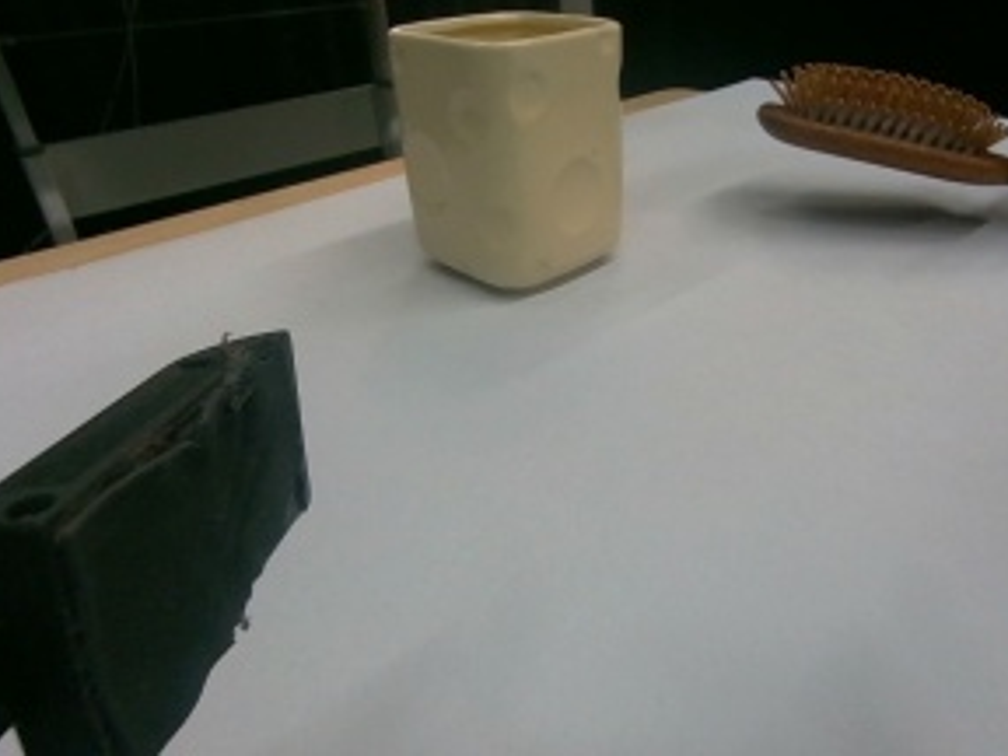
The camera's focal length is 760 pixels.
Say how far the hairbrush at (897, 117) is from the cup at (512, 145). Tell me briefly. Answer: ~20.7 centimeters
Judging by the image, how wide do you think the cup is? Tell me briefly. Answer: My estimate is 9.8 centimeters.
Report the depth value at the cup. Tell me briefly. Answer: Around 30.8 centimeters.
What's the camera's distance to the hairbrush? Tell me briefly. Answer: 38.9 centimeters, roughly.
